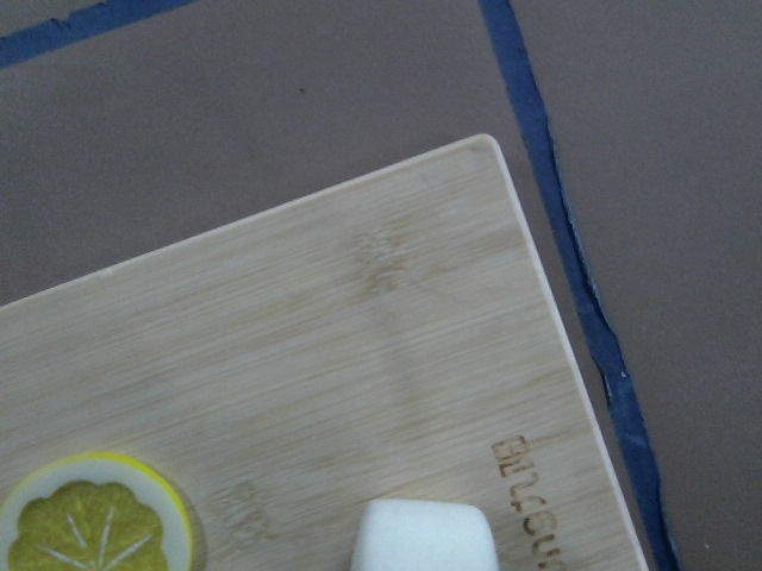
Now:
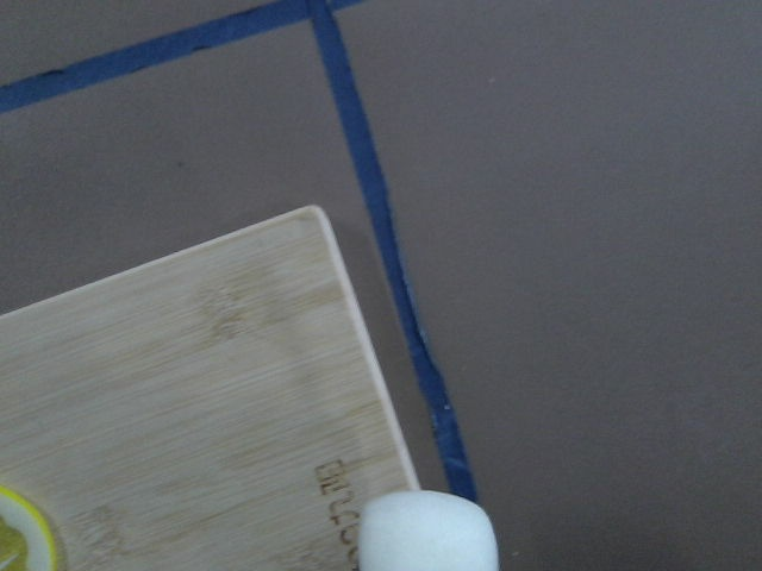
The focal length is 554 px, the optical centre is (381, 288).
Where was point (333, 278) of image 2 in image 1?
[512, 221]
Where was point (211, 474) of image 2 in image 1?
[368, 448]
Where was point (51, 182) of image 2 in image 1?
[174, 113]
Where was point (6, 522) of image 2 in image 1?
[138, 499]
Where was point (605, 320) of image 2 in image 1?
out of view
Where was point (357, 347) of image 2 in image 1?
[542, 303]
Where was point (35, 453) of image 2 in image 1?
[167, 421]
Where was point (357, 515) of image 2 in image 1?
[541, 500]
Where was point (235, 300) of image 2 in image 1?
[395, 246]
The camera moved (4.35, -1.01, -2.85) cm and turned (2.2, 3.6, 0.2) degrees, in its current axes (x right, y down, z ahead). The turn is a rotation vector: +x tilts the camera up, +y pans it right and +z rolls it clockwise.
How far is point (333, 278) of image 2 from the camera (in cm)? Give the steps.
Match in image 1: (512, 221)
Lens distortion: small
With the camera's turn undone = (512, 221) rotated by (-2.2, -3.6, -0.2) degrees = (475, 243)
Parallax in x = 475 − 333 = 142 px
Pixels from centre = 475 − 381 = 94 px
Depth = (focal length × move right − pixels from centre × move ahead) ÷ parallax = (554 × 4.35 − 94 × (-2.85)) ÷ 142 = (2409.9 − (-267.9)) ÷ 142 = 2677.8 ÷ 142 = 18.9 cm
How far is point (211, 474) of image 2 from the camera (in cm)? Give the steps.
Match in image 1: (368, 448)
Lens distortion: small
With the camera's turn undone = (368, 448) rotated by (-2.2, -3.6, -0.2) degrees = (333, 472)
Parallax in x = 333 − 211 = 122 px
Pixels from centre = 333 − 381 = -48 px
Depth = (focal length × move right − pixels from centre × move ahead) ÷ parallax = (554 × 4.35 − (-48) × (-2.85)) ÷ 122 = (2409.9 − 136.8) ÷ 122 = 2273.1 ÷ 122 = 18.6 cm
